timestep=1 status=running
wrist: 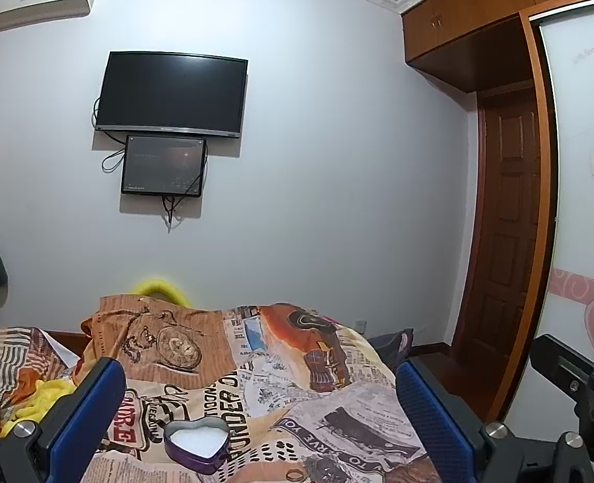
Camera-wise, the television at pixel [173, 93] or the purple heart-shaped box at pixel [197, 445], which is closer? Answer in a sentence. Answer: Comparing the television at pixel [173, 93] and the purple heart-shaped box at pixel [197, 445], the smaller distance from the camera belongs to the purple heart-shaped box.
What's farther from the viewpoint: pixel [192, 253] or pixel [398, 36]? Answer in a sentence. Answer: Of pixel [192, 253] and pixel [398, 36], the more distant from the viewpoint is pixel [398, 36].
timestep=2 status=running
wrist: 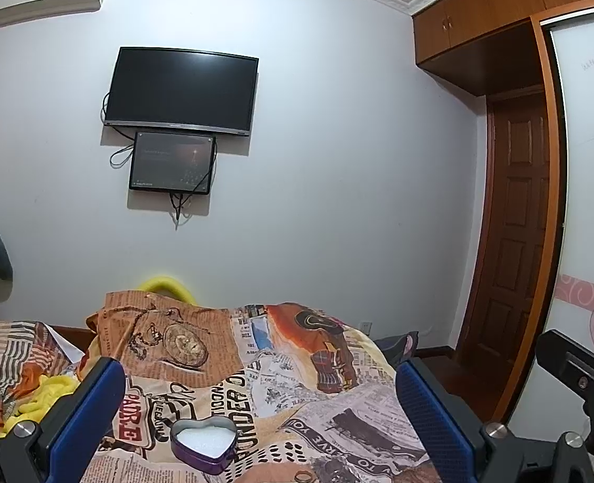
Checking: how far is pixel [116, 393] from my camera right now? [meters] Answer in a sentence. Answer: Pixel [116, 393] appears at a camera distance of 0.09m.
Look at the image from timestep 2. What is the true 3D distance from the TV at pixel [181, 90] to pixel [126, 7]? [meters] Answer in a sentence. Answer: The 3D distance between the TV at pixel [181, 90] and pixel [126, 7] comes to 0.69m.
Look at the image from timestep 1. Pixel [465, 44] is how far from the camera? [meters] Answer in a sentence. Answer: Seen from the camera, pixel [465, 44] lies at a depth of 1.40m.
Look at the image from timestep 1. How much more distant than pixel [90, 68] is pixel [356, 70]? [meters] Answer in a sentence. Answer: Measured from the camera, pixel [356, 70] sits behind pixel [90, 68] by 0.51m.
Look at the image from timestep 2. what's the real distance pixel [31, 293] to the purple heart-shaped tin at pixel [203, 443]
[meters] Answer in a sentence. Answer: The distance from pixel [31, 293] to the purple heart-shaped tin at pixel [203, 443] is 1.55m.
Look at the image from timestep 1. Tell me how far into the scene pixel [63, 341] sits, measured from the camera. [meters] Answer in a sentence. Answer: Seen from the camera, pixel [63, 341] lies at a depth of 0.84m.
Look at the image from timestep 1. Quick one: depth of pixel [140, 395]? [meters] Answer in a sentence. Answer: Pixel [140, 395] is at a depth of 0.57m.
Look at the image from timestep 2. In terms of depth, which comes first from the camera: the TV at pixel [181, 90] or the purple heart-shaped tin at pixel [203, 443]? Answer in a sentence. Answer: Measured from the camera, the closer of the TV at pixel [181, 90] and the purple heart-shaped tin at pixel [203, 443] is the purple heart-shaped tin.
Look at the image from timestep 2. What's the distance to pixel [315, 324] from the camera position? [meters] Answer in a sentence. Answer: Pixel [315, 324] has a depth from the camera of 0.96m.
